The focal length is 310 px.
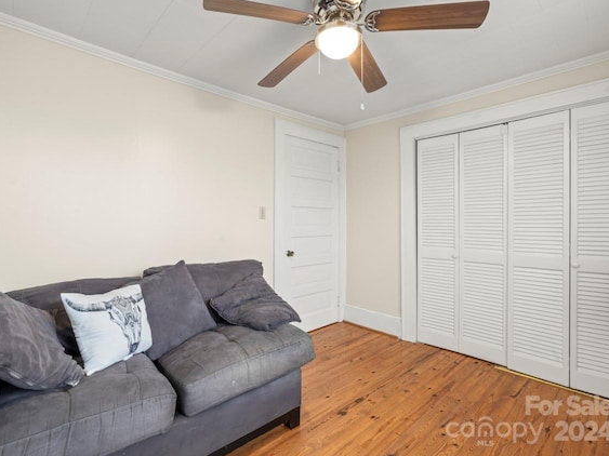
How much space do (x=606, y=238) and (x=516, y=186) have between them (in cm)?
68

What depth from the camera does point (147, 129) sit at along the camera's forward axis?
2325 mm

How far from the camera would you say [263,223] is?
308cm

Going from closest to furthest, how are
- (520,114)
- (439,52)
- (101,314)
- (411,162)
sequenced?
1. (101,314)
2. (439,52)
3. (520,114)
4. (411,162)

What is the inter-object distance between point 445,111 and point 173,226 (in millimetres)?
2734

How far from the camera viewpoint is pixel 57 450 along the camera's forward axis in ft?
3.51

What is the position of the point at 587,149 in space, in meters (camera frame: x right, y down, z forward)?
(2.07, -0.58, 2.37)

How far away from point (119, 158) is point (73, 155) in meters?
0.28

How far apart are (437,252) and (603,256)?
117 cm

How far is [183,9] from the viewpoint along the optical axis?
171cm

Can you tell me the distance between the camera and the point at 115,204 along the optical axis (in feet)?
7.13

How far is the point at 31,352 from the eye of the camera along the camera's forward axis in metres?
1.18

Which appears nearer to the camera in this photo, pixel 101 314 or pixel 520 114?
pixel 101 314

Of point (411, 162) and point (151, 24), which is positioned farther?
point (411, 162)

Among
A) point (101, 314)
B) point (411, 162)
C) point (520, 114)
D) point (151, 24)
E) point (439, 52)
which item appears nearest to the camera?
point (101, 314)

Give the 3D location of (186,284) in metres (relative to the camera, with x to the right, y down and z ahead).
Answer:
(-0.79, 0.38, 2.03)

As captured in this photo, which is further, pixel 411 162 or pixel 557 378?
pixel 411 162

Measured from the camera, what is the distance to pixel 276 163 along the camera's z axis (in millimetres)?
3171

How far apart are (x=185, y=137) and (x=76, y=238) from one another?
3.65 feet

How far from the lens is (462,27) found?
4.74 feet

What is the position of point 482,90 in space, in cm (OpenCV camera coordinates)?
(157, -122, 281)

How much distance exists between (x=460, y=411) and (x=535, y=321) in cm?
109

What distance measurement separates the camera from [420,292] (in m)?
3.27
